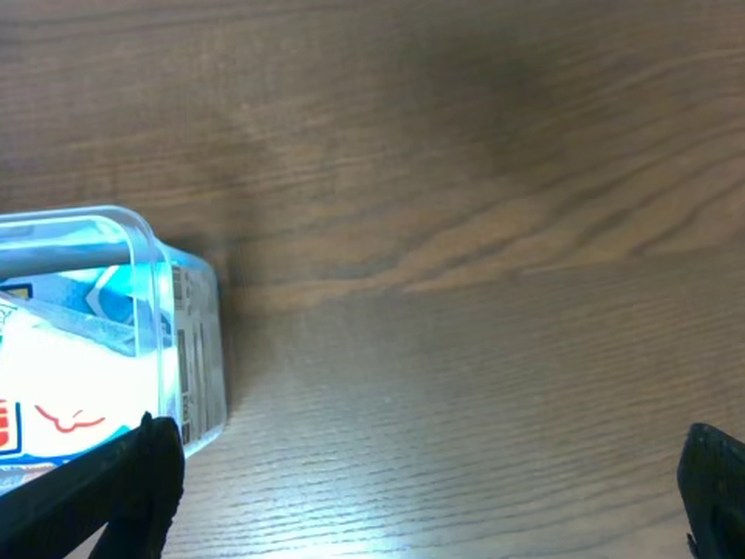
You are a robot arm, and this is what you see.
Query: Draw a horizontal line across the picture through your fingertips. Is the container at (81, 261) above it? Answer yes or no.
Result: Yes
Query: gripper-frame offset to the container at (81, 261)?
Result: Left by 7.6 in, down by 1.4 in and forward by 7.0 in
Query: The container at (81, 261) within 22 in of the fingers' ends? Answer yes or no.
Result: Yes
